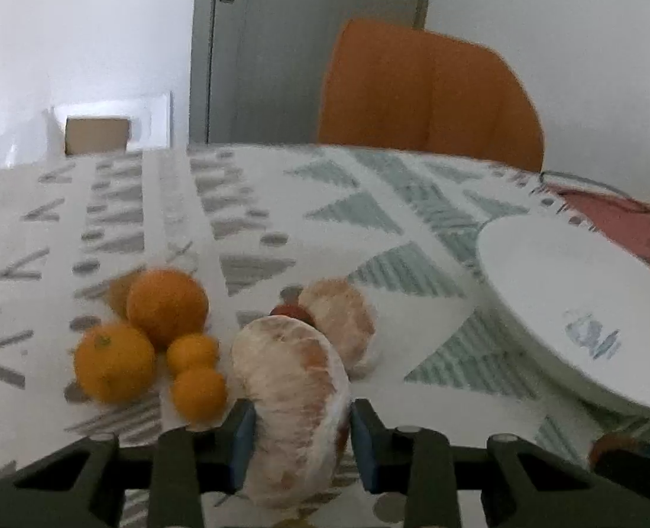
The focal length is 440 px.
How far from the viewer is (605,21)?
2.604ft

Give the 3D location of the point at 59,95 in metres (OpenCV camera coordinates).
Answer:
(-0.955, -0.644, 1.318)

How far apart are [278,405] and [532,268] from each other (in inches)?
9.97

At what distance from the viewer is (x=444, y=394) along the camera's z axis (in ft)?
0.701

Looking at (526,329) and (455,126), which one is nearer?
(526,329)

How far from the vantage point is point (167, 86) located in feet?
4.749

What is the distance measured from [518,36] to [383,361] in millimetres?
1271

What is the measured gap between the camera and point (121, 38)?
1293 millimetres

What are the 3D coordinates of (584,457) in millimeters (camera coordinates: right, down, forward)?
(139, 98, 187)

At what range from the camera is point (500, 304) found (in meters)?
0.230

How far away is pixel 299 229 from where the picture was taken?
325 millimetres

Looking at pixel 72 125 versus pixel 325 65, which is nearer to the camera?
pixel 72 125

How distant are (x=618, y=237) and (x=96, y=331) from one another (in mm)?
556

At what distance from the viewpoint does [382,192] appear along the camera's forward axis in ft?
1.323

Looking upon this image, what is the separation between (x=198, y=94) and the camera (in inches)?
58.72

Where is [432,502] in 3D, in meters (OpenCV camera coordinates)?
(0.019, 0.041, 0.068)

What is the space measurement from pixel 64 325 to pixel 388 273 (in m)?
0.205

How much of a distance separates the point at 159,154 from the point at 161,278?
0.891 ft

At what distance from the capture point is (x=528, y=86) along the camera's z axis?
1.108 meters

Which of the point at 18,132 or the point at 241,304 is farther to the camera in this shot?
the point at 18,132

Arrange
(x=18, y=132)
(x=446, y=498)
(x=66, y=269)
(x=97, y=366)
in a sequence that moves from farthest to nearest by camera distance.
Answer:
(x=18, y=132), (x=66, y=269), (x=97, y=366), (x=446, y=498)

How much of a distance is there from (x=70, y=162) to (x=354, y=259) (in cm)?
32.1

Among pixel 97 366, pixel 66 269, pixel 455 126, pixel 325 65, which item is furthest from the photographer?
pixel 325 65
